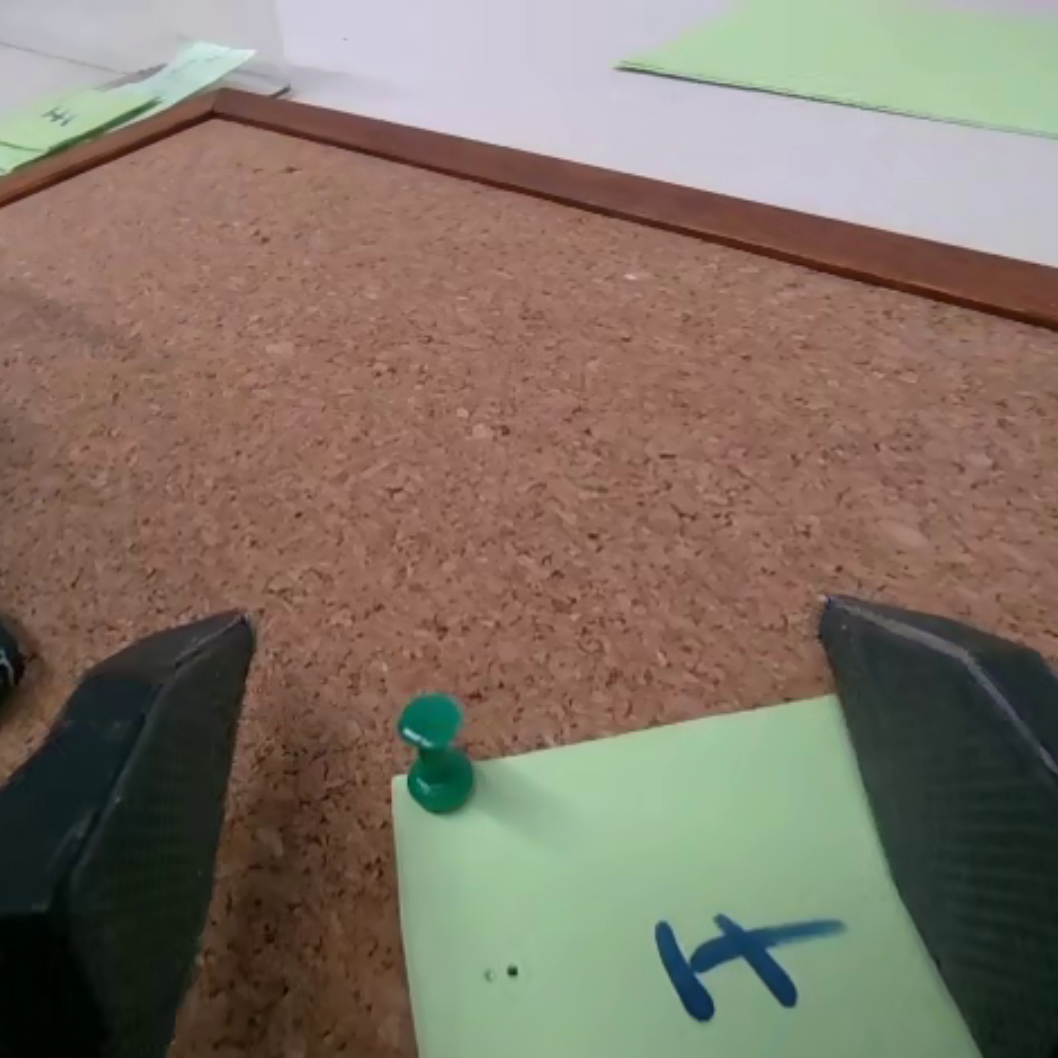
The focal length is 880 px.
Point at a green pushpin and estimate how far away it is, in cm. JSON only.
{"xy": [433, 755], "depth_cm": 9.8}
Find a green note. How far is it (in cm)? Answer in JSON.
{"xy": [689, 924], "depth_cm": 8.9}
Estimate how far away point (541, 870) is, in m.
0.10
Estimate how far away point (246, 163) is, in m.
0.26
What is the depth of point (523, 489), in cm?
14.0
